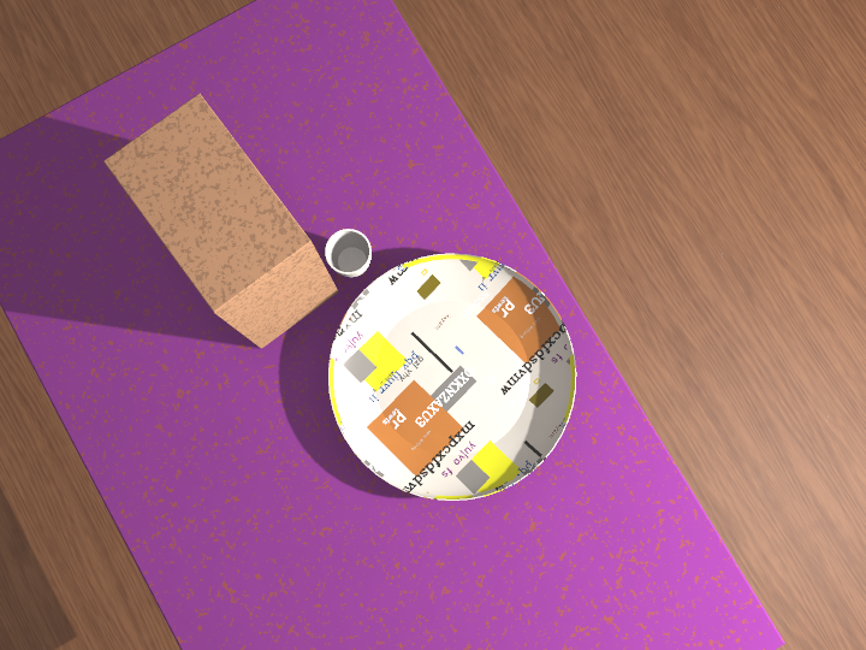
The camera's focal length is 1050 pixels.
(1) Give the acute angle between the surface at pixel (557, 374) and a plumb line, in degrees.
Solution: around 65 deg
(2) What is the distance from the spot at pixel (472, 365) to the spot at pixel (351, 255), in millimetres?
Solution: around 168 millimeters
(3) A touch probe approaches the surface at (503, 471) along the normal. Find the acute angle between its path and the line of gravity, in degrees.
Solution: around 26 deg
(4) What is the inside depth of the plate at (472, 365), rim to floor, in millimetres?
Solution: around 24 millimeters
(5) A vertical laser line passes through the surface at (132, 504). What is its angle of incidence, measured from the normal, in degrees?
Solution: around 0 deg
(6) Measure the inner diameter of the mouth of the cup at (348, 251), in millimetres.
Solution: around 42 millimeters
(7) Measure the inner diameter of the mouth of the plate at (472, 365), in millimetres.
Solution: around 245 millimeters
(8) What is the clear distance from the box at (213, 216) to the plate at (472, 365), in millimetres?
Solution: around 23 millimeters
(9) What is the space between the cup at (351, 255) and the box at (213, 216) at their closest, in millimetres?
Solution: around 7 millimeters
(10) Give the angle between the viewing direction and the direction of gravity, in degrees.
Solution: around 9 deg
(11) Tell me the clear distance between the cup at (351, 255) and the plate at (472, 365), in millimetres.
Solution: around 14 millimeters
